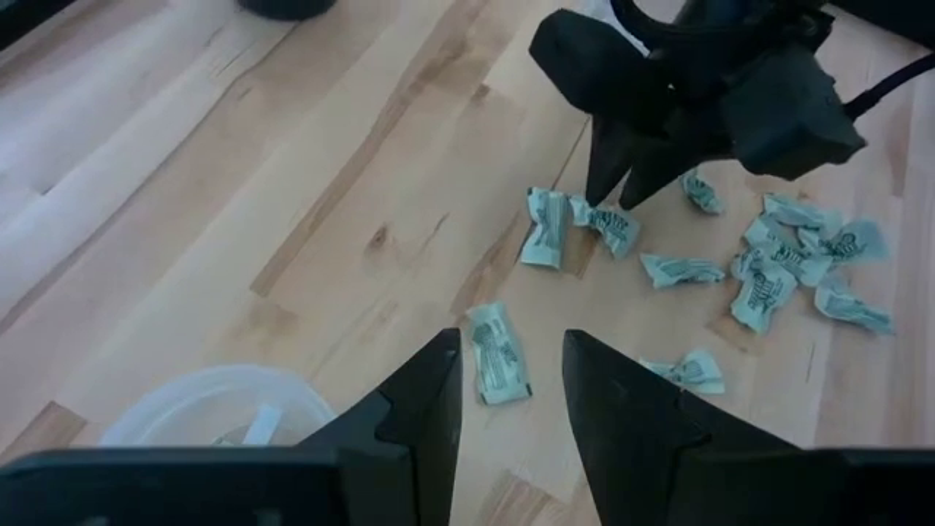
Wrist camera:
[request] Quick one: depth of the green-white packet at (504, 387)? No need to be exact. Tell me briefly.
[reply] Estimated at 11 in.
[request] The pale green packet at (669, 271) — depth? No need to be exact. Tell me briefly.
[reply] The pale green packet at (669, 271) sits about 12 in away.
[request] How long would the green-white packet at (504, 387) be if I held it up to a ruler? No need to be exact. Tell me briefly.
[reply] Approximately 2 in.
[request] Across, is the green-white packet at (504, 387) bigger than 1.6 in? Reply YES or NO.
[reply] NO
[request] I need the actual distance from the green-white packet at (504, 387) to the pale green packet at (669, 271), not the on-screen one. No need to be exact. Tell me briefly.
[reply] Straight line: 5 in.
